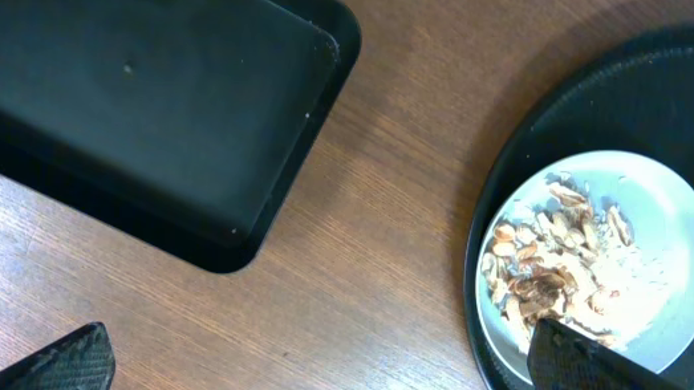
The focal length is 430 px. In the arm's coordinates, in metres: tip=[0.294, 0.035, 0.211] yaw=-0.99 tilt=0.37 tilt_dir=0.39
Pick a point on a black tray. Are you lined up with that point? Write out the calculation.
Black tray: pixel (128, 76)
Going straight down, the gripper lands at: (301, 209)
Error right in the image ≈ -0.121 m
Error up in the image ≈ 0.095 m
Image right, in the arm's axes = (cos(yaw), sin(yaw)) = (cos(-0.99), sin(-0.99)) = (0.549, -0.836)
Image up, in the arm's axes = (-sin(yaw), cos(yaw)) = (0.836, 0.549)
Move = error right × image right + error up × image up = -0.121 × (0.549, -0.836) + 0.095 × (0.836, 0.549) = (0.013, 0.153) m
New position = tip + move = (0.294, 0.035) + (0.013, 0.153) = (0.307, 0.188) m
Distance to move = √(0.013² + 0.153²) = 0.154 m
Lined up (within 0.02 m)? 0.154 ≥ 0.02, so no
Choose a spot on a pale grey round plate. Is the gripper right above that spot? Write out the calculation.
Pale grey round plate: pixel (625, 179)
Going straight down, the gripper lands at: (301, 209)
Error right in the image ≈ 0.244 m
Error up in the image ≈ 0.024 m
Image right, in the arm's axes = (cos(yaw), sin(yaw)) = (cos(-0.99), sin(-0.99)) = (0.549, -0.836)
Image up, in the arm's axes = (-sin(yaw), cos(yaw)) = (0.836, 0.549)
Move = error right × image right + error up × image up = 0.244 × (0.549, -0.836) + 0.024 × (0.836, 0.549) = (0.154, -0.191) m
New position = tip + move = (0.294, 0.035) + (0.154, -0.191) = (0.448, -0.156) m
Distance to move = √(0.154² + (-0.191)²) = 0.245 m
Lined up (within 0.02 m)? 0.245 ≥ 0.02, so no
